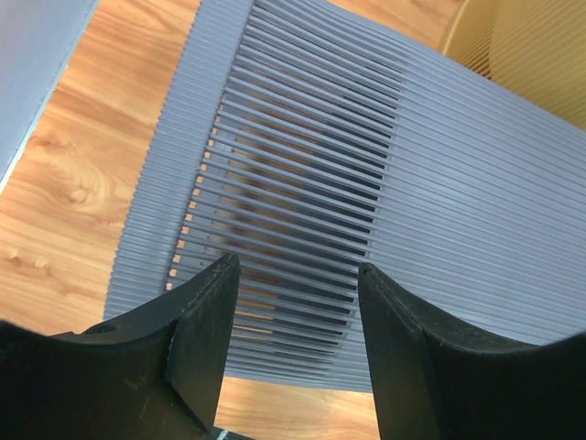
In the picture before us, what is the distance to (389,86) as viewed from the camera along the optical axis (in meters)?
0.181

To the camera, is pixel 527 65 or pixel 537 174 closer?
pixel 537 174

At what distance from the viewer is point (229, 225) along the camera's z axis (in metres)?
0.154

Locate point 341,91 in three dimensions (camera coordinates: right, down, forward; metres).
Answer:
(0.021, -0.064, 0.173)

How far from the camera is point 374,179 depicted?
6.57 inches

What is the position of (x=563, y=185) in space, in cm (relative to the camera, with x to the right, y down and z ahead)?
(14.5, -2.1, 19.4)

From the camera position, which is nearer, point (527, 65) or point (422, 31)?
point (527, 65)

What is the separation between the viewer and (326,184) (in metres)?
0.167

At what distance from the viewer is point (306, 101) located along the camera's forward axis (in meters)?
0.169

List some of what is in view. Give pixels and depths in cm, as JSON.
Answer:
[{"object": "slotted grey wall", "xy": [366, 166], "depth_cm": 16.7}]

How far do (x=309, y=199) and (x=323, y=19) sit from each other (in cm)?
9.2

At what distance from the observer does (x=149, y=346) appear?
0.208 feet

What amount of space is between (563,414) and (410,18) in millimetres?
492

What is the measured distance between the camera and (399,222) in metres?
0.165

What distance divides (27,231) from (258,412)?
294mm

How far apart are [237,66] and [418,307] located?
0.130 m

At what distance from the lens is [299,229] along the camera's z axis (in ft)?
0.534

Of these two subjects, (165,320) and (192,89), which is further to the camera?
(192,89)
